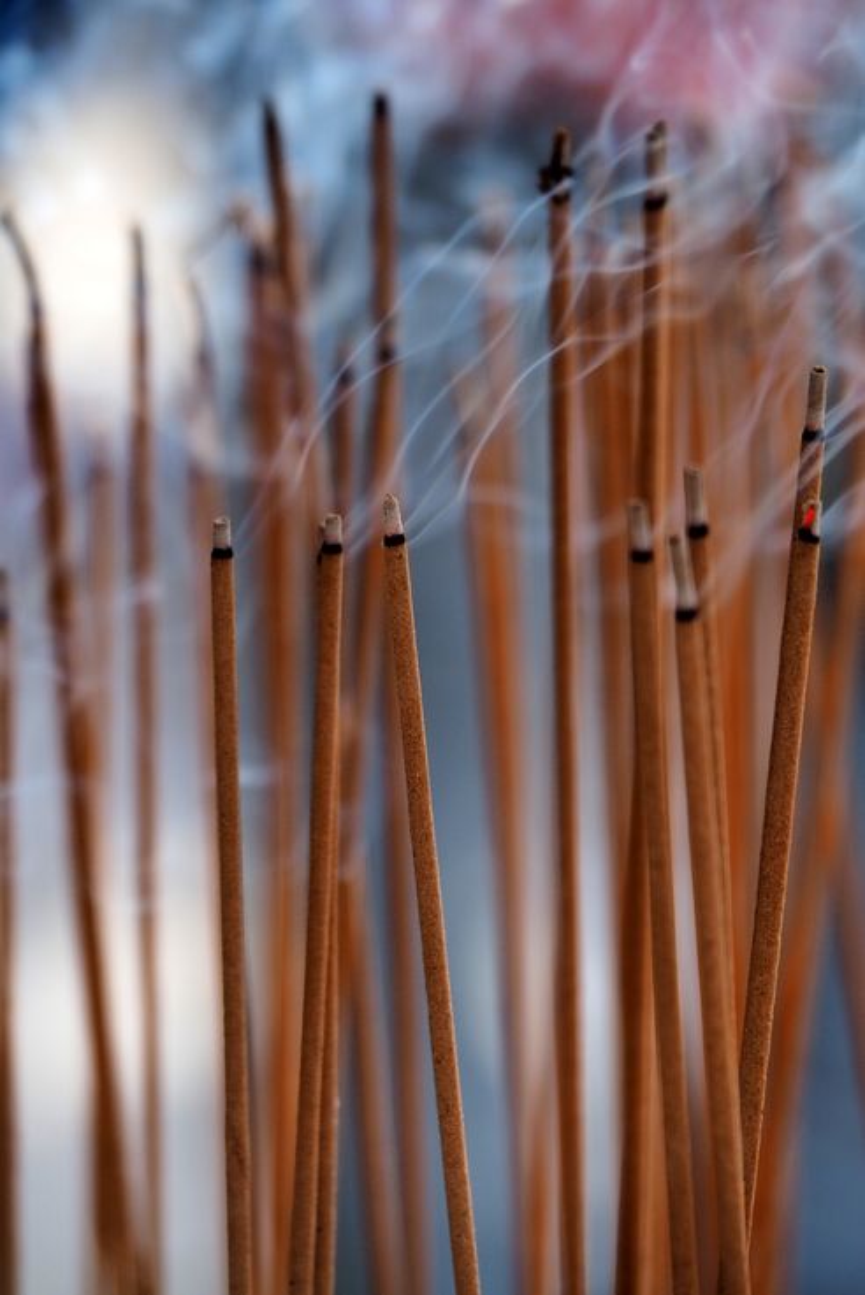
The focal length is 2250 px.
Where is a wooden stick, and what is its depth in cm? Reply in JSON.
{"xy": [146, 730], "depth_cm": 37.3}
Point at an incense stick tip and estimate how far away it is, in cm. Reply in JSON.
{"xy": [683, 578], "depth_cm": 25.5}
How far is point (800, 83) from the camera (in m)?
0.383
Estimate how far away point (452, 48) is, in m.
0.401
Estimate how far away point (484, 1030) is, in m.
0.506
